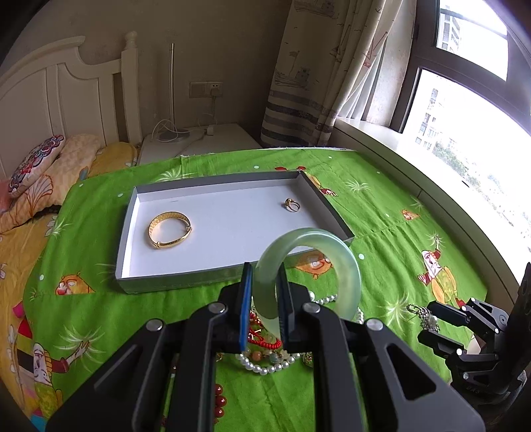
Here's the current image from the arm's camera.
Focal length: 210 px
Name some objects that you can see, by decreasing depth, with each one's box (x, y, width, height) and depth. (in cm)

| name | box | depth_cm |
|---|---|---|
| white nightstand | [138, 123, 124, 42] | 88.3 |
| white shallow box | [115, 171, 239, 122] | 29.2 |
| gold ring | [148, 211, 44, 38] | 26.1 |
| white pearl necklace | [309, 291, 55, 33] | 19.7 |
| red bead bracelet | [248, 336, 34, 14] | 15.1 |
| white pearl necklace | [235, 291, 103, 85] | 14.5 |

